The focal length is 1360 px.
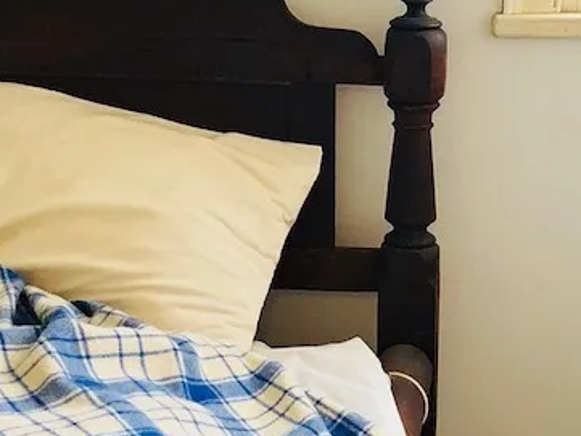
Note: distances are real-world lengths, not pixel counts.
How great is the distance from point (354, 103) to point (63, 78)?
48 centimetres

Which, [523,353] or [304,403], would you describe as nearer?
[304,403]

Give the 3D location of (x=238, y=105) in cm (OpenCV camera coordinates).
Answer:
(-8, -18, 222)

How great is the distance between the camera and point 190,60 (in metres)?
2.21

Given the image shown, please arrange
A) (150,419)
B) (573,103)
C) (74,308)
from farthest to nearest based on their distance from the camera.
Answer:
(573,103) → (74,308) → (150,419)

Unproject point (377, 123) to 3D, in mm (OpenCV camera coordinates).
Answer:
(146, -159, 2291)

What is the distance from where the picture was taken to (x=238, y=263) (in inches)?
80.1

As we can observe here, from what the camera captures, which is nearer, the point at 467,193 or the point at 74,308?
the point at 74,308

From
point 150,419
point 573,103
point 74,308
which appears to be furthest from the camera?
point 573,103

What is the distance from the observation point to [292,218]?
7.00 ft

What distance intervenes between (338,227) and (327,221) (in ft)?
0.33

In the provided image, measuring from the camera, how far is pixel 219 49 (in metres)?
2.20

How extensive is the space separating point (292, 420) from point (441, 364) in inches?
29.3

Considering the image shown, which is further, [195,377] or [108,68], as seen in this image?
[108,68]

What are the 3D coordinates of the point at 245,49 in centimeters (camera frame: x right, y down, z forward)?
(-7, -27, 219)

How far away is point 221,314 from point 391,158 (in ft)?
1.36

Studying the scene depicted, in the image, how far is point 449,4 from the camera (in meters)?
2.24

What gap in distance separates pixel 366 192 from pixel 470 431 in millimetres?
484

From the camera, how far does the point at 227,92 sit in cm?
222

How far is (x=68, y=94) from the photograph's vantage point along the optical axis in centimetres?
226

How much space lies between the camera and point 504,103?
2.26 metres

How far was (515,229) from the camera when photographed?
2.31m

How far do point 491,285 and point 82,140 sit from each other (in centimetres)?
75
